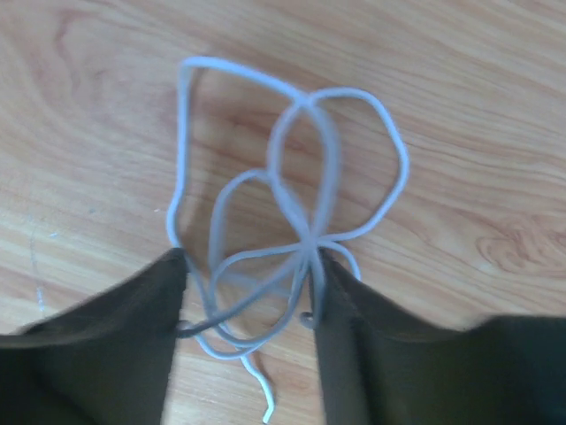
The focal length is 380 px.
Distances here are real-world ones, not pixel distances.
From the spot at column 139, row 399 to the spot at column 462, row 59 it is 13.5 cm.
From the look of it, the spot at column 73, row 133 is 13.0 cm from the camera.
The spot at column 122, row 261 has a depth from the camera of 15.1 cm.
The distance between the lens and the spot at column 462, row 59 is 12.7 cm.
The depth of the spot at column 21, row 99 is 12.5 cm.
The depth of the spot at column 139, row 399 is 7.5 cm.
